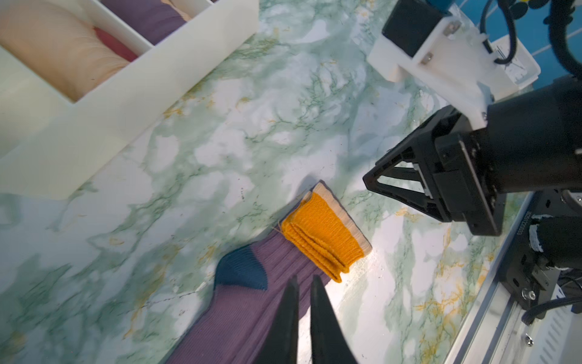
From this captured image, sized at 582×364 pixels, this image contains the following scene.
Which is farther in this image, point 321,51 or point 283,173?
point 321,51

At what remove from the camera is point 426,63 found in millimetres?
140

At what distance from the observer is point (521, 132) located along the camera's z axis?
112mm

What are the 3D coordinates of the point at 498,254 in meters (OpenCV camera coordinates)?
(0.271, 0.113, 0.283)

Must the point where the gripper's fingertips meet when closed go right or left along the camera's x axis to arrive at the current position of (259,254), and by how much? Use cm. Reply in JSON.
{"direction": "left", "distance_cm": 4.3}

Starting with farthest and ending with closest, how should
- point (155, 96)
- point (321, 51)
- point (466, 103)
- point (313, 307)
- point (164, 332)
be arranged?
point (321, 51) > point (155, 96) > point (164, 332) > point (466, 103) > point (313, 307)

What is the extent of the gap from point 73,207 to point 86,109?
0.310ft

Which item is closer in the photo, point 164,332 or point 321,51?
point 164,332

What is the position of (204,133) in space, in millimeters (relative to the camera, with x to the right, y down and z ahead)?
(-113, -37, 232)

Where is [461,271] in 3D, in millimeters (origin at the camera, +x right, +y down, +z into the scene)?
(204, 125, 263)

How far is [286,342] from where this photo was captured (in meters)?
0.060

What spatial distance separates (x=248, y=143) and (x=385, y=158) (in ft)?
0.495

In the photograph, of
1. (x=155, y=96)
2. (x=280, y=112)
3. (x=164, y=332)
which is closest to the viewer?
(x=164, y=332)

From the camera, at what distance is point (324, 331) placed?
63 mm

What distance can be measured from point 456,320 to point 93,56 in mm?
444

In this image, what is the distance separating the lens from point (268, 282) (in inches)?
7.87

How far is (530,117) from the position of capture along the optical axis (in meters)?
0.109

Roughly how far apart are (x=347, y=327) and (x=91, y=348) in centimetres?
22.6

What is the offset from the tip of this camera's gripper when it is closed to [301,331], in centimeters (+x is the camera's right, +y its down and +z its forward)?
(-0.1, 10.3, 11.2)

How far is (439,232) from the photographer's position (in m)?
0.270

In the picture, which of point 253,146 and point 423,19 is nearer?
point 423,19

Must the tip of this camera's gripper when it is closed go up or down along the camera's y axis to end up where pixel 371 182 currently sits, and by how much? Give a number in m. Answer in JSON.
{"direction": "up", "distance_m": 0.038}

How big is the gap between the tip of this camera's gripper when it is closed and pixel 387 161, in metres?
0.126

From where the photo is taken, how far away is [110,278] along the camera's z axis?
0.180 meters

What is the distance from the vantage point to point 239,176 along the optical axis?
0.752ft

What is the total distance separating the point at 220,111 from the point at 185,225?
125 millimetres

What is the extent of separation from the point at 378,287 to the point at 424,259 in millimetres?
72
